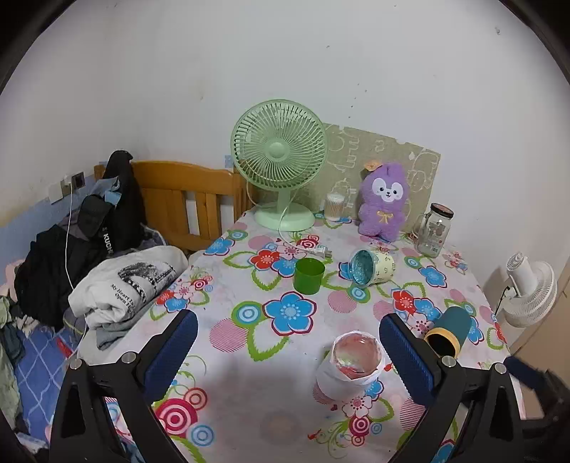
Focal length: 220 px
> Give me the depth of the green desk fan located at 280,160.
44.3 centimetres
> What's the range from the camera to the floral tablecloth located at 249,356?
26.8 centimetres
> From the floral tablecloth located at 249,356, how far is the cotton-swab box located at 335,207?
49.5 centimetres
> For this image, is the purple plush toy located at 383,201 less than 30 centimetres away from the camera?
no
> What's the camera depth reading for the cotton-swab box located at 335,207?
63.5 centimetres
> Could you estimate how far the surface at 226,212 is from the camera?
78.4 centimetres
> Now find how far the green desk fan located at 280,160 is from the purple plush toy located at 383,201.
30.0 centimetres
